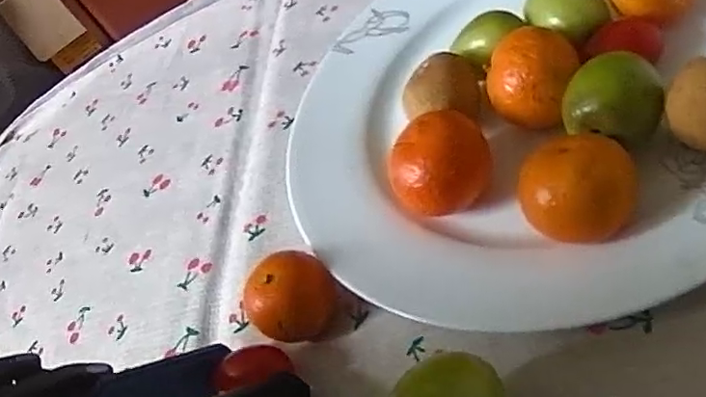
### Measuring each object's horizontal distance from the right edge of the image, which is farther, the orange at (575, 181) or the small red tomato at (253, 363)?
the small red tomato

### Which side of centre, left or right, is the only one the orange at (575, 181) is present in?
right

